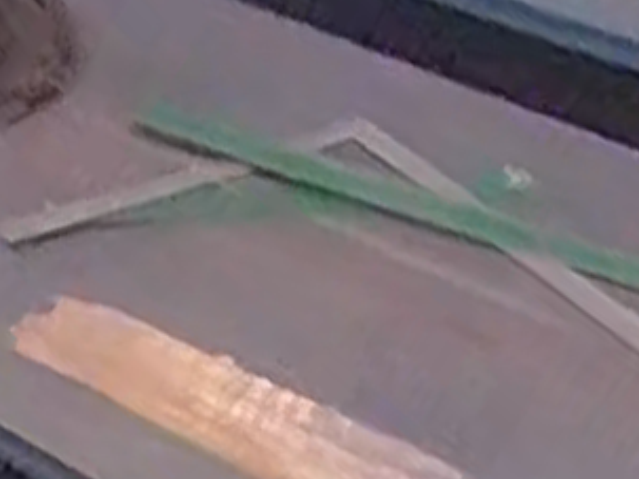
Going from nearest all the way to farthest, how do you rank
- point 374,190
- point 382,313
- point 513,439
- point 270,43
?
1. point 513,439
2. point 382,313
3. point 374,190
4. point 270,43

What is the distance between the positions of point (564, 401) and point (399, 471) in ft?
0.309

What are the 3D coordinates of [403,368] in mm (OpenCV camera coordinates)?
(44, 67, 833)

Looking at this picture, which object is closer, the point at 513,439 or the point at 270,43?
the point at 513,439

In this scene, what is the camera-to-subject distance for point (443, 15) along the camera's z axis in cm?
121.5

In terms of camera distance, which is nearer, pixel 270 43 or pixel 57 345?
pixel 57 345

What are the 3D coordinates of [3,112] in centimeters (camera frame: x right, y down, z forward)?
(-20.5, -8.2, 104.8)

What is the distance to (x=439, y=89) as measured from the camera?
3.544 feet

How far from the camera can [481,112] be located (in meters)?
1.058

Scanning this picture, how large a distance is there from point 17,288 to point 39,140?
0.145 meters

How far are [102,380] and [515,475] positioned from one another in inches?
8.78

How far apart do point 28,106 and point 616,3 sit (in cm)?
44.9

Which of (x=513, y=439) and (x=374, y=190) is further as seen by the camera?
(x=374, y=190)

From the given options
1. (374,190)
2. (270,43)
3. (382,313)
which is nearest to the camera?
(382,313)

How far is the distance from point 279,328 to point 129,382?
0.092 m

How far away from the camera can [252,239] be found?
937 mm

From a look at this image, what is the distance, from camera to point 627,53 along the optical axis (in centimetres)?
113.8

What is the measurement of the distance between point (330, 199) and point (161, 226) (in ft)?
0.344

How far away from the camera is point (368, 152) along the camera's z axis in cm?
100.5

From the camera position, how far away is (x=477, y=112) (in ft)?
3.474

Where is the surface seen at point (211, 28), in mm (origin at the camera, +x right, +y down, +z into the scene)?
(-76, -149, 1137)

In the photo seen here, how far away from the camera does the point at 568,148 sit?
103.0cm

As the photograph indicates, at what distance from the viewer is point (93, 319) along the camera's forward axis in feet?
2.885
